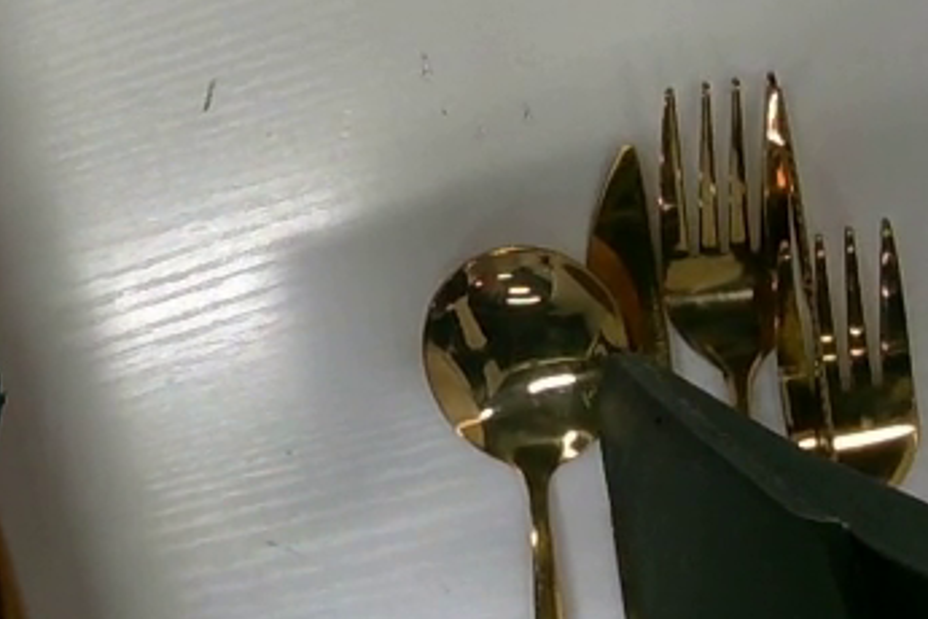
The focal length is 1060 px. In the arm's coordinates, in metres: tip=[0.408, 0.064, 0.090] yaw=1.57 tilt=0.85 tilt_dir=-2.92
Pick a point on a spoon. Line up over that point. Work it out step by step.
Spoon: at (520, 326)
Spot straight below the gripper: (393, 316)
Offset right in the image ~ 0.028 m
Offset up in the image ~ 0.002 m
Image right, in the arm's axes = (cos(yaw), sin(yaw)) = (cos(1.57), sin(1.57)) = (0.001, 1.000)
Image up, in the arm's axes = (-sin(yaw), cos(yaw)) = (-1.000, 0.001)
Move = offset right * image right + offset up * image up = 0.028 * (0.001, 1.000) + 0.002 * (-1.000, 0.001) = (-0.002, 0.028) m
Goal = tip + move = (0.408, 0.064) + (-0.002, 0.028) = (0.406, 0.092) m
Length of the move = sqrt((-0.002)**2 + 0.028**2) = 0.028 m
Lined up before moving (within 0.02 m)? 0.028 >= 0.02, so no
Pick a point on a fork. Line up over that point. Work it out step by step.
Fork: at (719, 281)
Spot straight below the gripper: (393, 316)
Offset right in the image ~ 0.064 m
Offset up in the image ~ 0.009 m
Image right, in the arm's axes = (cos(yaw), sin(yaw)) = (cos(1.57), sin(1.57)) = (0.001, 1.000)
Image up, in the arm's axes = (-sin(yaw), cos(yaw)) = (-1.000, 0.001)
Move = offset right * image right + offset up * image up = 0.064 * (0.001, 1.000) + 0.009 * (-1.000, 0.001) = (-0.009, 0.064) m
Goal = tip + move = (0.408, 0.064) + (-0.009, 0.064) = (0.399, 0.128) m
Length of the move = sqrt((-0.009)**2 + 0.064**2) = 0.065 m
Lined up before moving (within 0.02 m)? 0.065 >= 0.02, so no
